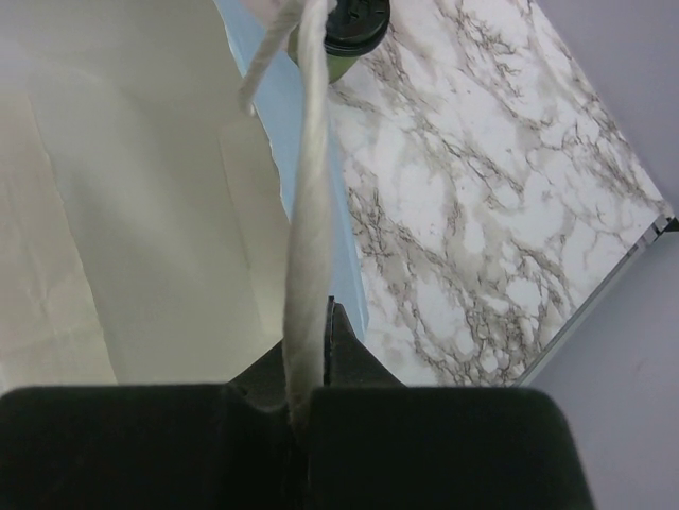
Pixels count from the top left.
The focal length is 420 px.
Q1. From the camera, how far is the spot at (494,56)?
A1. Around 525 mm.

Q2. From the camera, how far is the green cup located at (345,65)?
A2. Around 398 mm.

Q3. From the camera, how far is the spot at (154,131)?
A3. Around 278 mm.

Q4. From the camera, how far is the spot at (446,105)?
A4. Around 504 mm.

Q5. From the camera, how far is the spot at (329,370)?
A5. Around 86 mm.

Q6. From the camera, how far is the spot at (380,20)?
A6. Around 354 mm.

